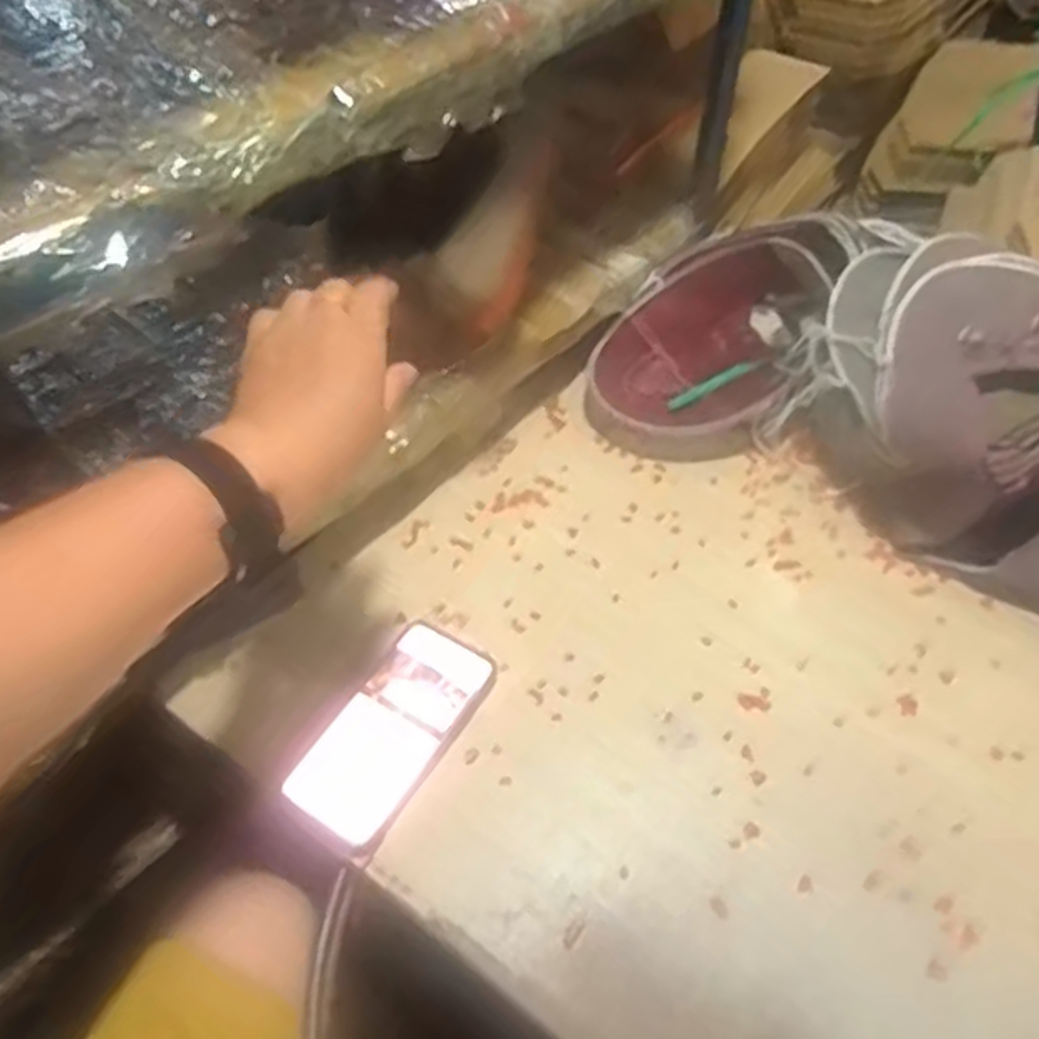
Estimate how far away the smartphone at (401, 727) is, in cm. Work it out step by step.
Opposite edges: (455, 638), (315, 834)
Physical span across the view: about 16.6 cm
Apparent span = sqrt((455 - 315)^2 + (834 - 638)^2) = 241 px
Focal length: about 950 px
Depth = focal length * physical span / apparent span = 950 * 16.6 / 241 = 65.4 cm
